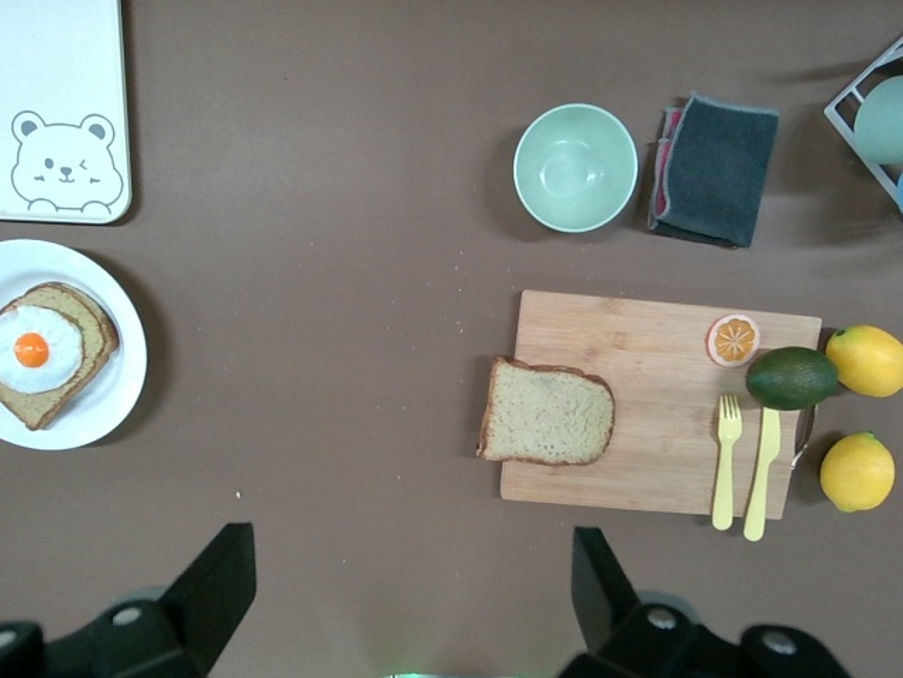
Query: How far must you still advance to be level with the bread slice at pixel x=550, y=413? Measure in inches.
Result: 16.5
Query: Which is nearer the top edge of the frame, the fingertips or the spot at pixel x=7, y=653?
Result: The fingertips
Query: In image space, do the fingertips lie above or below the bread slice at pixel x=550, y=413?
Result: Below
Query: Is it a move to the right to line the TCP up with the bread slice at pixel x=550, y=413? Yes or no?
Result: Yes
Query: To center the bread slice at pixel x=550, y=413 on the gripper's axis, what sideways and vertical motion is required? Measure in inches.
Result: 4.6 right, then 2.6 down
